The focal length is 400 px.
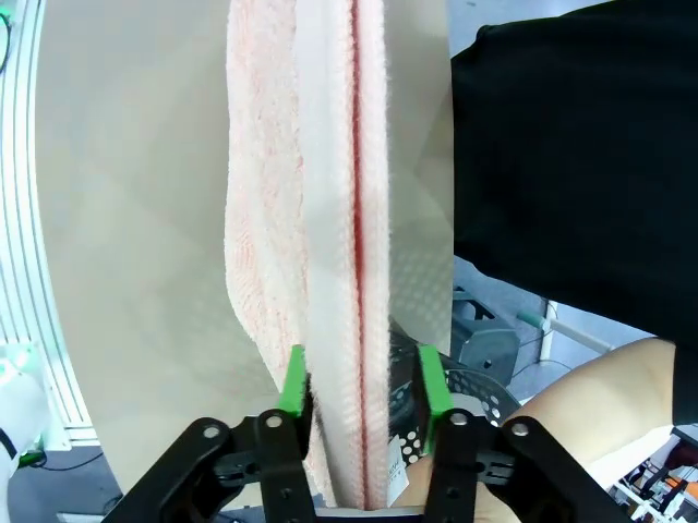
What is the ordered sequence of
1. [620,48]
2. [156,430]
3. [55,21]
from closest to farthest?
1. [620,48]
2. [55,21]
3. [156,430]

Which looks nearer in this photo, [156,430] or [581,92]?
[581,92]

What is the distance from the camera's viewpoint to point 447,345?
2.122 ft

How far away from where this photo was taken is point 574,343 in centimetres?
203.2

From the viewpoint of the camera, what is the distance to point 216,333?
1.705 ft

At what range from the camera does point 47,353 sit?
561mm

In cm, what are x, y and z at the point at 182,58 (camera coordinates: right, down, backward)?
(-21.7, -26.9, -42.5)

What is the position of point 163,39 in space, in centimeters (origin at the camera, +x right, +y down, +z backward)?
(-24.4, -29.5, -41.0)

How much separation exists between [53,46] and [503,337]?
141.8 centimetres

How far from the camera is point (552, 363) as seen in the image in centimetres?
201.0

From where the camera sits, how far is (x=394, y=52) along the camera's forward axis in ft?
1.66

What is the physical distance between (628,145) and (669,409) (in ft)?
0.90

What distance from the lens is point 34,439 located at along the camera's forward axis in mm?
511

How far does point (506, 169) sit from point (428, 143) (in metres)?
0.13

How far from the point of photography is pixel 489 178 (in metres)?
0.53

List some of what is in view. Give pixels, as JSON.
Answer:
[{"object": "towel", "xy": [273, 165]}]

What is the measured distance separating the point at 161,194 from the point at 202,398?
0.970ft

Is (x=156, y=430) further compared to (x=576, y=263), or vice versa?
(x=156, y=430)
